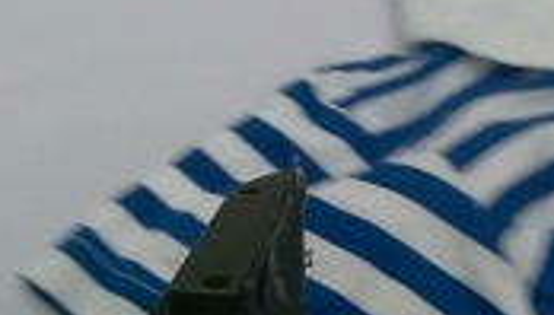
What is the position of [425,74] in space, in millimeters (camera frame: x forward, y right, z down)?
(221, 48, -27)

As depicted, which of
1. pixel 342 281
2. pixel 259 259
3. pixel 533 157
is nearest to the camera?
pixel 259 259

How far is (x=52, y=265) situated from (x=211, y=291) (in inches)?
4.47

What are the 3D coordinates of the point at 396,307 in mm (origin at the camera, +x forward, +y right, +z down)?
(167, 30, 37)

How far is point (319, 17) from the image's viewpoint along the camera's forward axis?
0.816ft

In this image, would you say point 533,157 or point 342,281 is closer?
point 342,281

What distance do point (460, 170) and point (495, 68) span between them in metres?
0.050

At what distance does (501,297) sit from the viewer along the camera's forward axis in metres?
0.169

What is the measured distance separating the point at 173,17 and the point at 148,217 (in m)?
0.086

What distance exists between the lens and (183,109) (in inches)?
8.52

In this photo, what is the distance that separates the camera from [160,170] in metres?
0.200

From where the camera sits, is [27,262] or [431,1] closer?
[27,262]

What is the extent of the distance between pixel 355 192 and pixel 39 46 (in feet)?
0.371

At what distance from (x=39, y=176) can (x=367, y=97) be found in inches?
3.78

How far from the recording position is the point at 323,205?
0.614 ft

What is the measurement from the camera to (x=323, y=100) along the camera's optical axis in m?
0.217

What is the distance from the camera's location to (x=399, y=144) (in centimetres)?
20.1

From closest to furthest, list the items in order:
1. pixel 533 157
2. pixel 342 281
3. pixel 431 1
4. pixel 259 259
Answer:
pixel 259 259, pixel 342 281, pixel 533 157, pixel 431 1

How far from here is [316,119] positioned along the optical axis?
8.34 inches

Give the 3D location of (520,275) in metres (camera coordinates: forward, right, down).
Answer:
(0.173, 0.064, 0.031)

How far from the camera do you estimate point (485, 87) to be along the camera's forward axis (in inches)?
8.61
